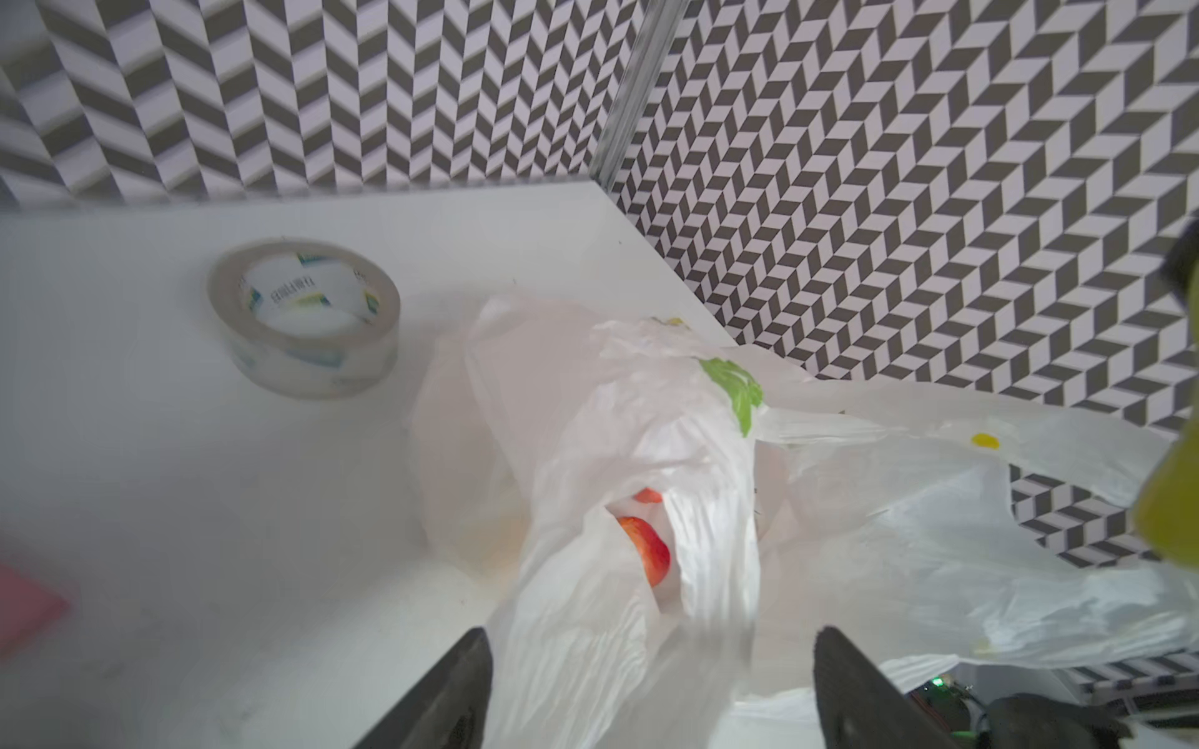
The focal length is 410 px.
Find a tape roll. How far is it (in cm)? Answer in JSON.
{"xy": [305, 303], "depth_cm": 32.7}
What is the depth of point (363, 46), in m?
0.36
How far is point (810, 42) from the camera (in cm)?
48.1
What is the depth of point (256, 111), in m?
0.34
